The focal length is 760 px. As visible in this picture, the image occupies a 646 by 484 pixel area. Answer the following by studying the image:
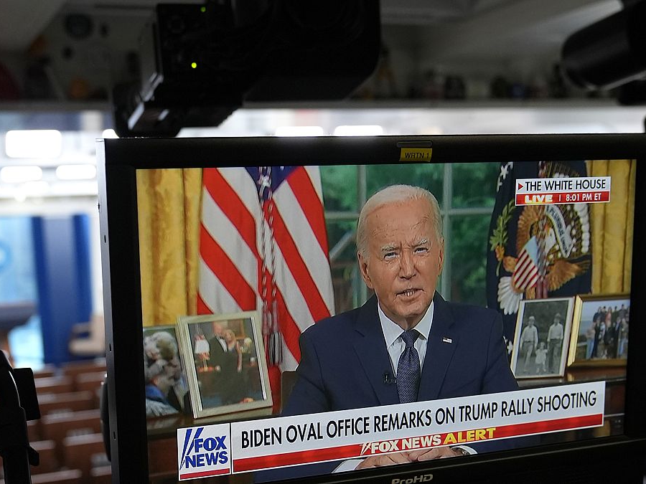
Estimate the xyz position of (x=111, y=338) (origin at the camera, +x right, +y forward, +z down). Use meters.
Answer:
(-0.27, 0.95, 0.12)

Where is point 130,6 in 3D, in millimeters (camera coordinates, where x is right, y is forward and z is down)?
(-899, 3510, -1099)

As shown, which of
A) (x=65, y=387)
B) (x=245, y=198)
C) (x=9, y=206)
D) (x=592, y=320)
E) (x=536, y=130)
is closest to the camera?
(x=245, y=198)

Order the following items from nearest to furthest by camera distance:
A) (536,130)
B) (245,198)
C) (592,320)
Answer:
(245,198), (592,320), (536,130)

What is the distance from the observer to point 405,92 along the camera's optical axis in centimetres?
423

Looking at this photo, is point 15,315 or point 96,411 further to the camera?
point 15,315

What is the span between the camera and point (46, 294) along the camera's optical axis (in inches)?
409

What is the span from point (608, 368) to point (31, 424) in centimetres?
447

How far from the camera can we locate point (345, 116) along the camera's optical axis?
409cm

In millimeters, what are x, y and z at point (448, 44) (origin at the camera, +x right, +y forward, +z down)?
(660, 4017, -1045)

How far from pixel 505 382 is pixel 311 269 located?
351 millimetres

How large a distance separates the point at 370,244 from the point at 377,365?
0.57 ft

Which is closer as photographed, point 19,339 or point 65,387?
point 65,387

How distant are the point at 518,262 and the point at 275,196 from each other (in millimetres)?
378

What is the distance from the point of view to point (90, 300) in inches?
421

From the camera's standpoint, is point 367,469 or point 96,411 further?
point 96,411

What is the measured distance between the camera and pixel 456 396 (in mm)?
1112

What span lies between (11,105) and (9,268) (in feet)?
25.6

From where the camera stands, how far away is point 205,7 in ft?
6.12

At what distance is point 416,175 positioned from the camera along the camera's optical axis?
3.48 feet

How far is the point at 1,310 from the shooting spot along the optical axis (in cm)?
1044

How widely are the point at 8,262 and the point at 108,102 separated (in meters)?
7.82

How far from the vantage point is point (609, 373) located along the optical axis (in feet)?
3.93
